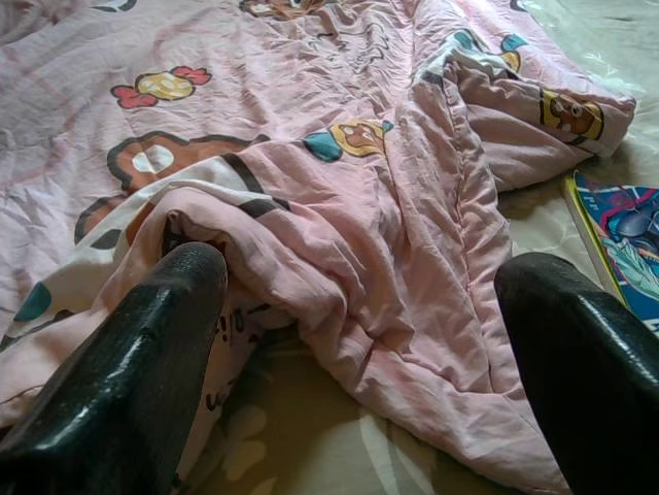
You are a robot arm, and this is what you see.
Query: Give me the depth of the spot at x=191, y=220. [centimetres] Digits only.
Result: 20.1
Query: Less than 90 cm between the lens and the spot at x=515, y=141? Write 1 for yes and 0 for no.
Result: 1
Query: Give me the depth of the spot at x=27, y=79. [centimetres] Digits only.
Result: 41.9
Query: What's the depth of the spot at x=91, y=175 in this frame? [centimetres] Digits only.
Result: 38.7
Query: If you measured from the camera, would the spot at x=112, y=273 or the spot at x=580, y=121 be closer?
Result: spot at x=112, y=273
